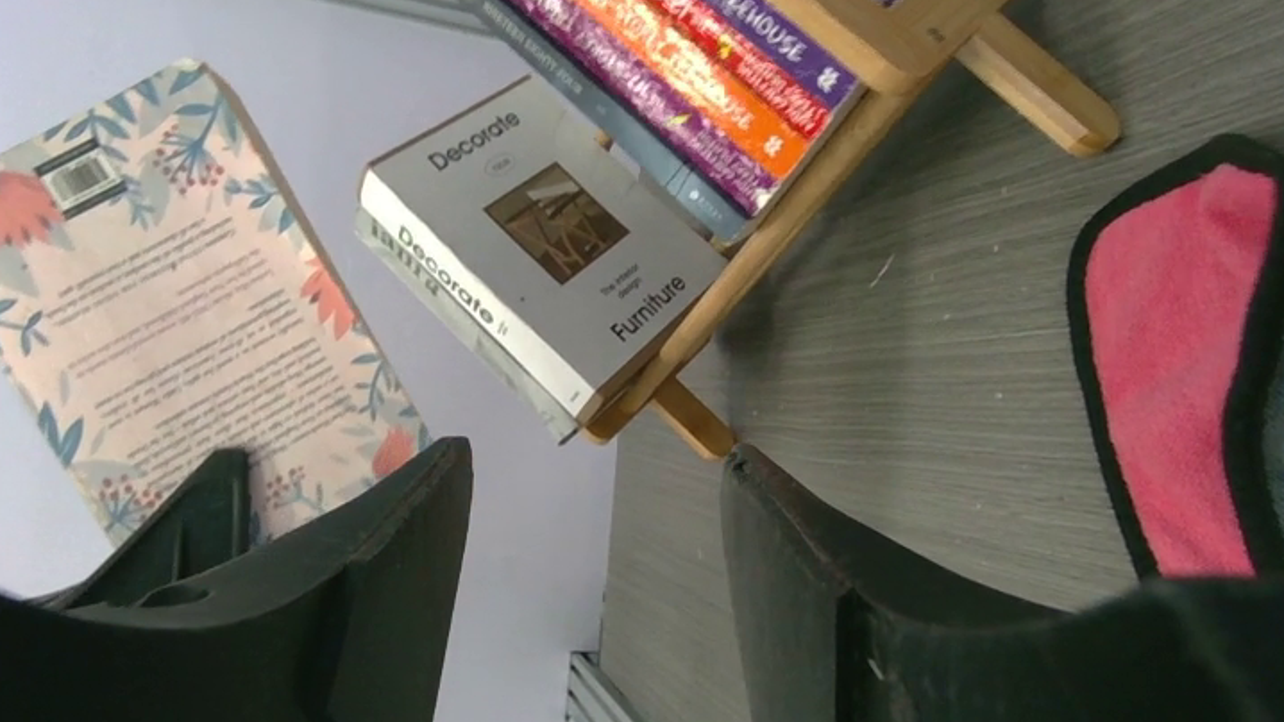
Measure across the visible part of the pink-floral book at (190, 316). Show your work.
Actual span ≈ 12.6 cm
Opposite edges: (31, 408), (318, 243)
Span in the image = √((318 - 31)² + (408 - 243)²) = 331 px
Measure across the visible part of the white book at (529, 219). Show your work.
Actual span ≈ 20.8 cm
Opposite edges: (438, 128), (654, 342)
Span in the image = √((654 - 438)² + (342 - 128)²) = 304 px
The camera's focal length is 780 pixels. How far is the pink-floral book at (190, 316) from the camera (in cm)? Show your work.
Depth = focal length × actual span / span in the image = 780 × 12.6 / 331 = 29.7 cm
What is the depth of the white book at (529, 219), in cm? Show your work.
Depth = focal length × actual span / span in the image = 780 × 20.8 / 304 = 53.4 cm
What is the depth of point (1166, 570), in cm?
27.3
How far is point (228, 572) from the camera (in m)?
0.079
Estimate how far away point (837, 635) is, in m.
0.076
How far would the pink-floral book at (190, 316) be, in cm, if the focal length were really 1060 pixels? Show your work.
Depth = focal length × actual span / span in the image = 1060 × 12.6 / 331 = 40.4 cm
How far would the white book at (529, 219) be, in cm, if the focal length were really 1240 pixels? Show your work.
Depth = focal length × actual span / span in the image = 1240 × 20.8 / 304 = 84.8 cm
